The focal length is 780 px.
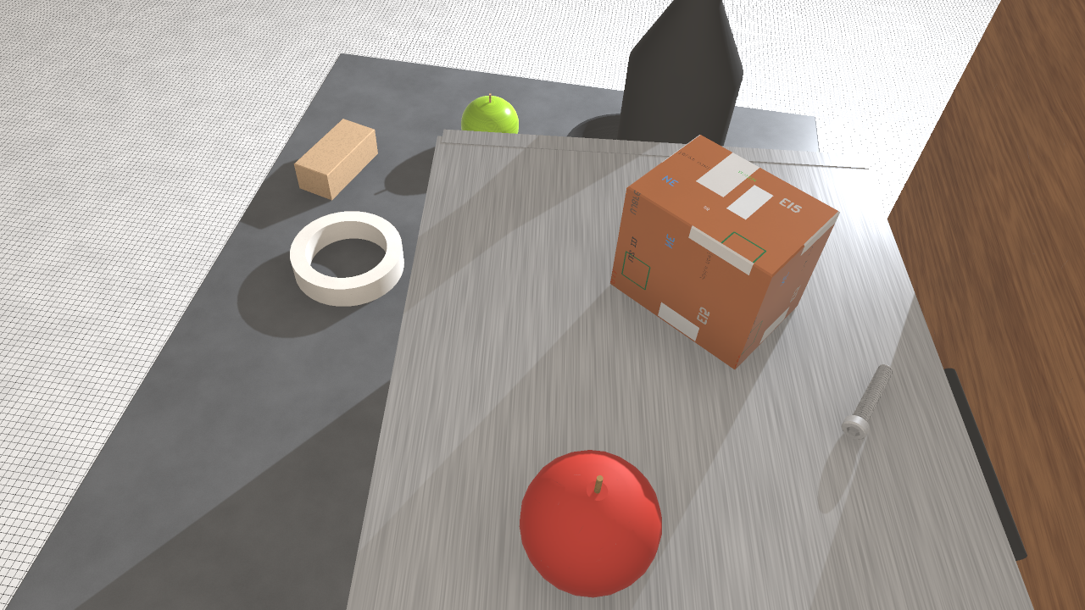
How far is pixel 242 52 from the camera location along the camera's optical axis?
2162mm

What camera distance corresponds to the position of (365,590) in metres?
0.333

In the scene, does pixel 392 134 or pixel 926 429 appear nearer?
pixel 926 429

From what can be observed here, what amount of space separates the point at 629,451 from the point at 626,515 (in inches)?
3.14

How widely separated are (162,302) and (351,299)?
1030mm

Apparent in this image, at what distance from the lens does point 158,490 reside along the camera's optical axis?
59.9 cm

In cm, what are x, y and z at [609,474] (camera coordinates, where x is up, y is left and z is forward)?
(-6.8, -2.7, 31.5)

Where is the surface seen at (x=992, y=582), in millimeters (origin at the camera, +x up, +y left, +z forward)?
(-124, -201, 350)

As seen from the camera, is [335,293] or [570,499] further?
[335,293]

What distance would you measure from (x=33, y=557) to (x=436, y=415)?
116.5 centimetres

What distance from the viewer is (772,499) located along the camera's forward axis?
371mm

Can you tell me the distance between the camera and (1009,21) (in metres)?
0.812

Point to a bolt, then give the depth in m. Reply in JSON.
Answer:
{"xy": [867, 404], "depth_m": 0.399}

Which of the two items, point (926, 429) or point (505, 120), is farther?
point (505, 120)

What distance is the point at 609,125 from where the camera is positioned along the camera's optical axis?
0.864m

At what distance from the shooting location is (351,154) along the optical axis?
2.701 feet

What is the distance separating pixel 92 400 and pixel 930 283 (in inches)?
54.05

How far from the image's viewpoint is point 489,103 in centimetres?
84.7
